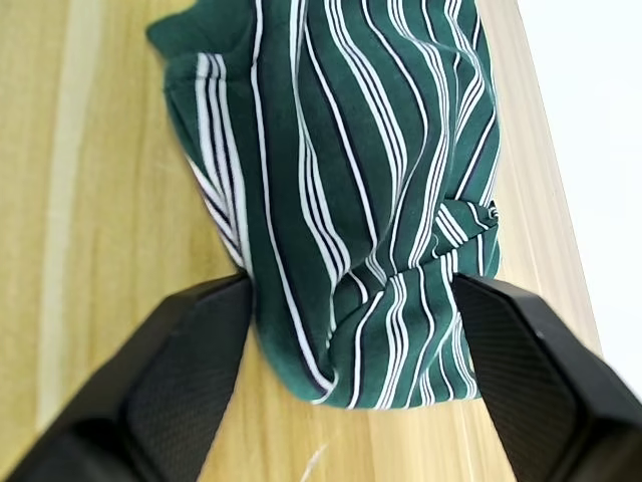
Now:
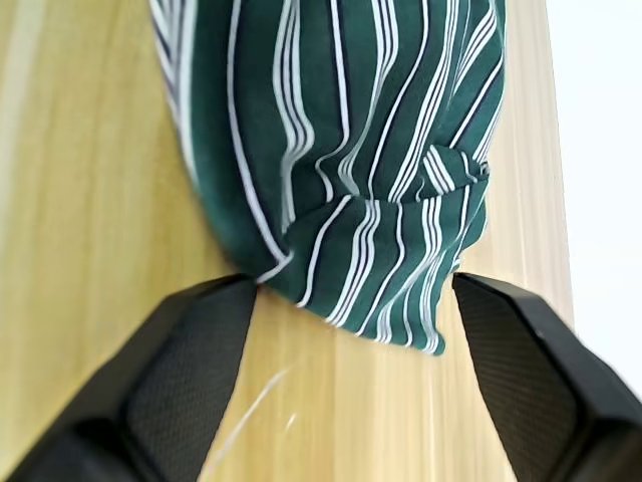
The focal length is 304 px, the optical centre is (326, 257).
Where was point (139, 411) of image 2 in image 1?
on the gripper
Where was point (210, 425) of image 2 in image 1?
on the gripper
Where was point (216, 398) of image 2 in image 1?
on the gripper
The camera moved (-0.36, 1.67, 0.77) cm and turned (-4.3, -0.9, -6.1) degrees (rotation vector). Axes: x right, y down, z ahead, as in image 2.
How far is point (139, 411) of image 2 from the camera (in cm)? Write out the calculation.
Same point in image 1: it moves with the camera, so can't triangulate
Estimated depth ~ 5.1 cm
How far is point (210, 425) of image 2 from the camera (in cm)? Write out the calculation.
Same point in image 1: it moves with the camera, so can't triangulate
Estimated depth ~ 7.2 cm
